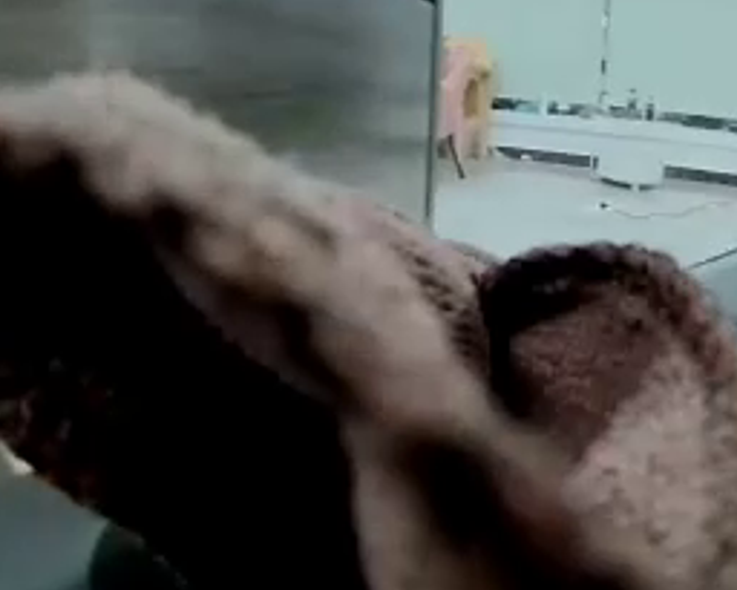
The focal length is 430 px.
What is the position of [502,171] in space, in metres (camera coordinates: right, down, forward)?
(0.957, -0.858, 2.908)

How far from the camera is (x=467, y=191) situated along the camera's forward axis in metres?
2.363

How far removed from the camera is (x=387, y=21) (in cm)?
26.4

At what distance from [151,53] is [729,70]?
3762 mm

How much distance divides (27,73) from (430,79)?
0.331 metres

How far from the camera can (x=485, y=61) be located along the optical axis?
8.942ft

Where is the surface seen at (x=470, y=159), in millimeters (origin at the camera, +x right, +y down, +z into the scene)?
(784, -1016, 3135)

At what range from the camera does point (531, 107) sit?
309.9 centimetres

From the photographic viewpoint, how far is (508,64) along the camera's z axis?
3.028 m

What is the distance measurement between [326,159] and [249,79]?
81 mm

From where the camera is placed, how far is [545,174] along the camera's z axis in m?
2.828

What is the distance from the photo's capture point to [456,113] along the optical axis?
7.653 ft

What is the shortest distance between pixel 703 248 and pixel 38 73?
2.078 metres

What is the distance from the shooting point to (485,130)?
3109mm

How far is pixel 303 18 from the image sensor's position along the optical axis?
0.193 m

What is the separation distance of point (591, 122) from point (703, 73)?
946 millimetres

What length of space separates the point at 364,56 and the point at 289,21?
0.079 meters

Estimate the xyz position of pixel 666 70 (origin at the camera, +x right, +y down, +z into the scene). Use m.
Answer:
(2.229, -1.561, 2.510)
